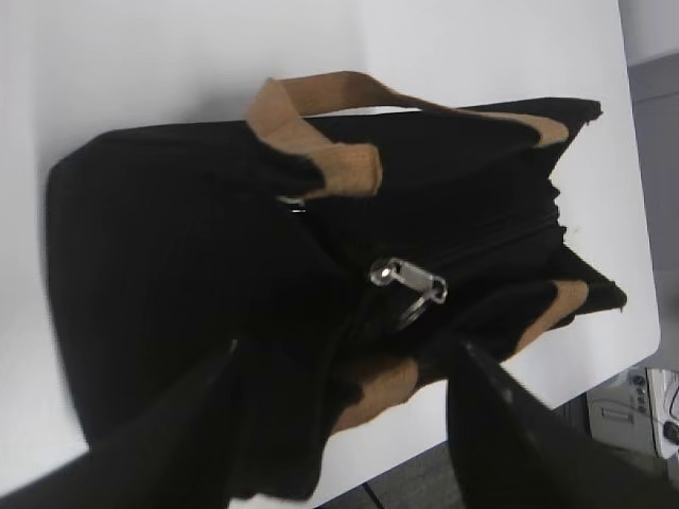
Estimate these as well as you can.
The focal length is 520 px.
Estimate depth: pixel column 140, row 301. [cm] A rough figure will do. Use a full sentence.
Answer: The estimated depth of pixel column 140, row 301 from the camera is 27 centimeters.
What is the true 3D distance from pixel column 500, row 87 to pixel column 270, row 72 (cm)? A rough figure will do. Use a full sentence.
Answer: The Euclidean distance from pixel column 500, row 87 to pixel column 270, row 72 measures 23 centimeters.
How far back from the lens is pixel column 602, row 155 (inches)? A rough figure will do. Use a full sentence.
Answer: The camera sees pixel column 602, row 155 at a depth of 23 inches.
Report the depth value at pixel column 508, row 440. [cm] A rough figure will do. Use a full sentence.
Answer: Pixel column 508, row 440 sits 8 centimeters from the camera.
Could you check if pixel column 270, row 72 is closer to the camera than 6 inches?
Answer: no
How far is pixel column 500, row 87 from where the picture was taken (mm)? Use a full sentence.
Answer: Pixel column 500, row 87 appears at a camera distance of 478 millimeters.
